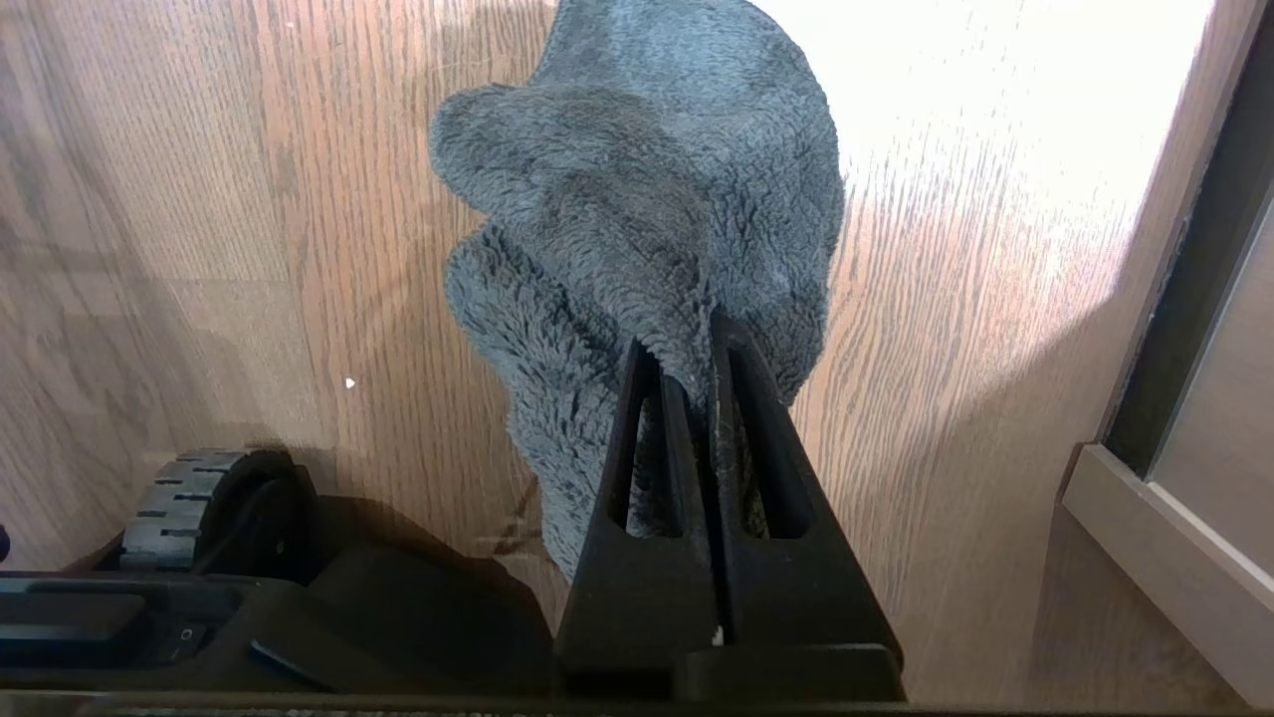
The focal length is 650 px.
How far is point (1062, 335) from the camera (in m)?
0.481
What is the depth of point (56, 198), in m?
0.465
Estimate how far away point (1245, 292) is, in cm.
39.4
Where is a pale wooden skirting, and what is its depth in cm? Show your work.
Pixel: (1155, 559)
Endpoints: (1153, 602), (1221, 538)
Span in pixels = √((1221 - 1153)² + (602 - 538)²) = 93 px
Real span ≈ 6.6 cm
Distance = focal length × real span / span in pixels = 650 × 6.6 / 93 = 46.1 cm
